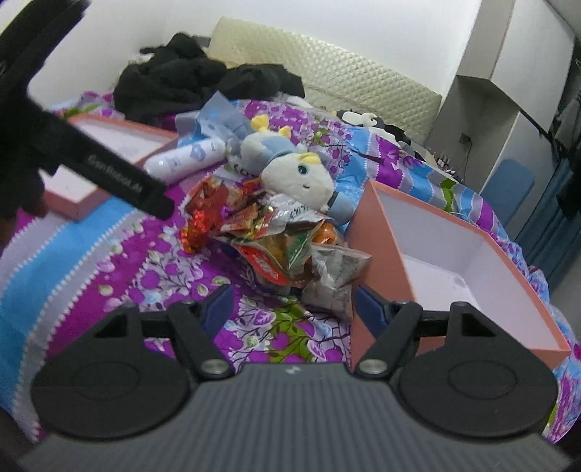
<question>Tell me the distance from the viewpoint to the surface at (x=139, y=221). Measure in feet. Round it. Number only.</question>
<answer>1</answer>
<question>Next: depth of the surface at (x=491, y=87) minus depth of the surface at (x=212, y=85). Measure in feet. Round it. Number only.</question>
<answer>2</answer>
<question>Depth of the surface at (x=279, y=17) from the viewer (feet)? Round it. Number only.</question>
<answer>5</answer>
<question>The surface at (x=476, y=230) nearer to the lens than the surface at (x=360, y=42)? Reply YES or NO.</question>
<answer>YES</answer>
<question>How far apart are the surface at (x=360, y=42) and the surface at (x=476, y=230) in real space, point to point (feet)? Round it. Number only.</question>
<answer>6</answer>
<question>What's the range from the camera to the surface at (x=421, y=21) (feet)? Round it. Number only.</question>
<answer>5</answer>
